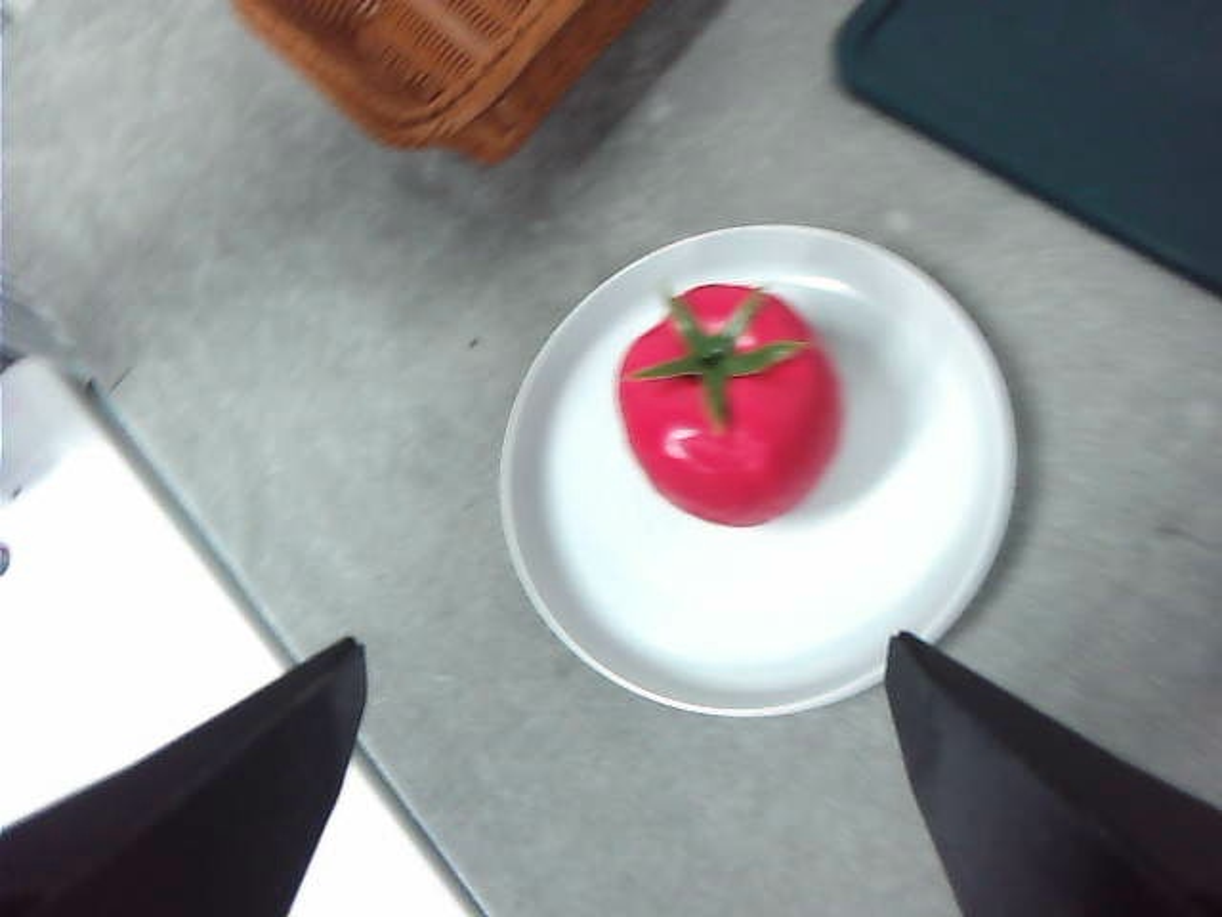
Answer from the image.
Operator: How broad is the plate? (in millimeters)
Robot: about 188 mm
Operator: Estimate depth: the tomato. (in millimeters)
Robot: about 277 mm
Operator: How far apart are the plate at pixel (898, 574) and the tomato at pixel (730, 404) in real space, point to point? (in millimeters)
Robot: about 86 mm
